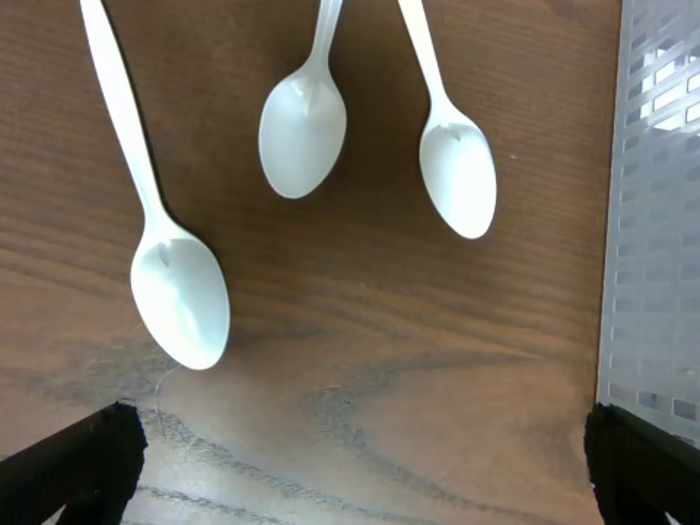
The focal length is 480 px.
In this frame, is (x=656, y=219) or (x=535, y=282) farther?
(x=535, y=282)

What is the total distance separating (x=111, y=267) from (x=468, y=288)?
0.161 meters

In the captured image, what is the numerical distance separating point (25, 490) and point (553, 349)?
0.732ft

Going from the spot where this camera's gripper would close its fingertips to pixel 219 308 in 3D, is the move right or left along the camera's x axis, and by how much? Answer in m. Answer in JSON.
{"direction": "left", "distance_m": 0.057}

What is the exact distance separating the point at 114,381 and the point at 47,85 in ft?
0.425

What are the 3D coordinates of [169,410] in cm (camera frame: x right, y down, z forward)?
(-7.7, 6.3, 20.3)

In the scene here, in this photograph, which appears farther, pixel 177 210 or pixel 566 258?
pixel 566 258

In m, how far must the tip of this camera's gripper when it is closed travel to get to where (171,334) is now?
0.130

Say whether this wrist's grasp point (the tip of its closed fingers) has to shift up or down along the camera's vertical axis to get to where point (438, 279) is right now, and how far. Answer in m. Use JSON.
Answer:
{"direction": "up", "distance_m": 0.026}

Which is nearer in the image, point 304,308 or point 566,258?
point 304,308

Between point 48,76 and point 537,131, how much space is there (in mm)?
229

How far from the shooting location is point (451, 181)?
0.738 ft

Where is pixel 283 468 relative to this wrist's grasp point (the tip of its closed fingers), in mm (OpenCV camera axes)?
(-30, 57, 114)

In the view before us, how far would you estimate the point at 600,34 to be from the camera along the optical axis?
0.828ft

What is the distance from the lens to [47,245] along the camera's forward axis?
0.199 meters

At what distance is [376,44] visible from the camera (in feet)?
0.754

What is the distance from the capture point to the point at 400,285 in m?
0.223

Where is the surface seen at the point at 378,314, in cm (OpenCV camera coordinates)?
(1.3, 2.4, 22.0)

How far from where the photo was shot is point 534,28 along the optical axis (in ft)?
0.806

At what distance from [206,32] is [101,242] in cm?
10.5

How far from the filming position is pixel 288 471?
0.209m

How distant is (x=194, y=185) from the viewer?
211mm

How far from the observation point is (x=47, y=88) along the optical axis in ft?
0.668

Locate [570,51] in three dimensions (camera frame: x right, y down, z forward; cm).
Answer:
(11.8, -11.2, 24.8)

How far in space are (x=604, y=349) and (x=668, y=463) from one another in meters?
0.185
